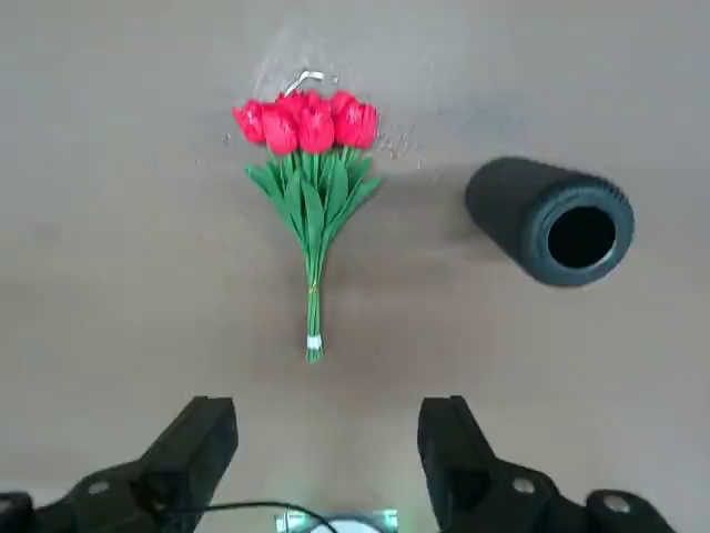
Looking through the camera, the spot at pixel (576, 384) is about 61.1 cm away.
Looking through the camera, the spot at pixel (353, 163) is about 48.3 cm away.
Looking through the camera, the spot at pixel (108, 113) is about 48.9 cm away.
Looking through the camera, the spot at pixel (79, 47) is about 46.7 cm away.
